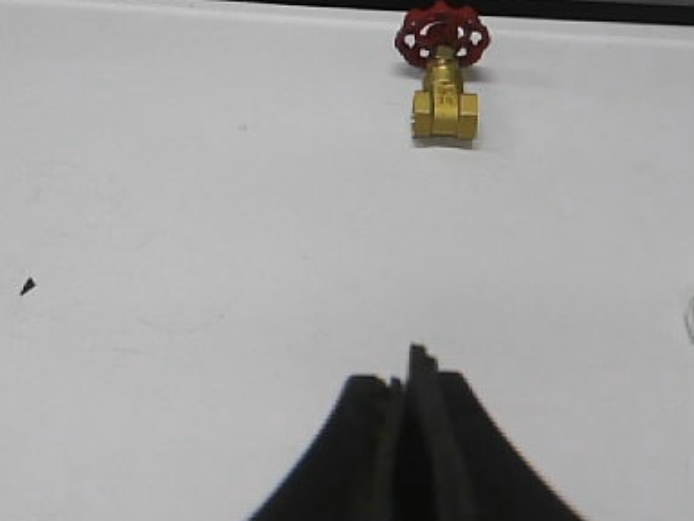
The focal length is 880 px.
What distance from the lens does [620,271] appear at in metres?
0.41

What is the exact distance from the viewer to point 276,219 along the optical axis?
0.43 m

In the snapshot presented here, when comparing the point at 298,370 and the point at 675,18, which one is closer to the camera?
the point at 298,370

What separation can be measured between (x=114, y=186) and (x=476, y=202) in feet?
0.58

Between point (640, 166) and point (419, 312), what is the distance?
157 mm

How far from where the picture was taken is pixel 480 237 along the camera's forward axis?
1.389 ft

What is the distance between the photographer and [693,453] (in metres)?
0.35

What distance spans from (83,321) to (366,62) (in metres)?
0.22

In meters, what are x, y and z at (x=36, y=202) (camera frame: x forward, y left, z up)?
(0.430, 0.146, 0.028)

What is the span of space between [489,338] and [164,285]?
0.15 m

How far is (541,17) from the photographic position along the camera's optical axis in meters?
0.55

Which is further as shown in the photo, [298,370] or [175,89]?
[175,89]

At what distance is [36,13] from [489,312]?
0.33m

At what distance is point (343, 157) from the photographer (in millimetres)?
457

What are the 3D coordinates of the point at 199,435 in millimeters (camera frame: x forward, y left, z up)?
(352, 57, -68)

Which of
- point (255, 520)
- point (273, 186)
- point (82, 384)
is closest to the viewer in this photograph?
point (255, 520)

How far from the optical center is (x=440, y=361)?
0.38m

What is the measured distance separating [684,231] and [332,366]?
0.19 meters

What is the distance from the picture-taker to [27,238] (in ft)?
1.36

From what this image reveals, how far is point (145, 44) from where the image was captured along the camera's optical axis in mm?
513

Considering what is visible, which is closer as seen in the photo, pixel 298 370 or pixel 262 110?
pixel 298 370

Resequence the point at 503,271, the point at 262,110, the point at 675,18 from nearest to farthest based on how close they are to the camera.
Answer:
the point at 503,271 → the point at 262,110 → the point at 675,18

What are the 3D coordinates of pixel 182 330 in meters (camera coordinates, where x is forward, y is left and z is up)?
(0.384, 0.070, -0.030)
